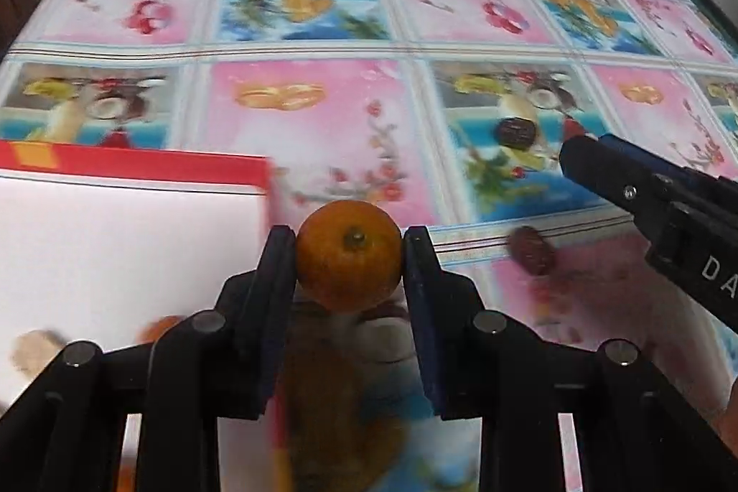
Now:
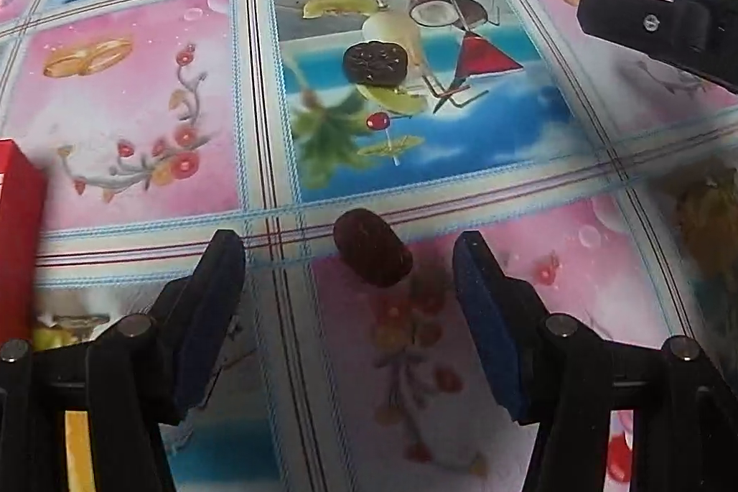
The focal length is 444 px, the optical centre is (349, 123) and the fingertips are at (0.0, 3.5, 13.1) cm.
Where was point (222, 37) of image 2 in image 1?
[399, 98]
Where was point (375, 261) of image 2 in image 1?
[536, 261]
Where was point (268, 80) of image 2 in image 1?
[441, 136]
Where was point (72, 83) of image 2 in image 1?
[270, 115]
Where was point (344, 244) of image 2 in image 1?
[517, 249]
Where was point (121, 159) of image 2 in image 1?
[337, 183]
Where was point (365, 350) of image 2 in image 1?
[529, 315]
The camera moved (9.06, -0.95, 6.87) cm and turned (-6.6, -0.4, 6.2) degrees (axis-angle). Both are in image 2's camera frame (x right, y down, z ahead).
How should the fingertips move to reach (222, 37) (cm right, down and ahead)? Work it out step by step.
Match in image 1: (399, 98)
Lens distortion: small
With the camera's turn undone = (399, 98) rotated by (6.6, 0.4, -6.2) degrees = (397, 41)
Parallax in x = 397 - 222 = 175 px
Pixels from centre = 397 - 349 = 48 px
Depth = (focal length * move right - pixels from centre * move ahead) / parallax = (444 * 9.06 - 48 * 6.87) / 175 = (4022.64 - 329.76) / 175 = 3692.88 / 175 = 21.1 cm
Right of the camera ~ -6.3 cm
Down from the camera ~ -4.3 cm
Offset = (right, down, depth) - fingertips = (-6.3, -4.3, 21.1) - (0.0, 3.5, 13.1) = (-6.3, -7.8, 8.0) cm
Would the fingertips close on that exact spot? no
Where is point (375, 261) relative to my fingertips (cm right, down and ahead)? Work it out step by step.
Match in image 1: (536, 261)
Lens distortion: too large to triangulate
Depth by eye ~ 13.2 cm
Right of the camera ~ 0.8 cm
Down from the camera ~ 4.3 cm
Offset = (right, down, depth) - fingertips = (0.8, 4.3, 13.2) - (0.0, 3.5, 13.1) = (0.8, 0.8, 0.1) cm
Would the fingertips close on that exact spot? yes
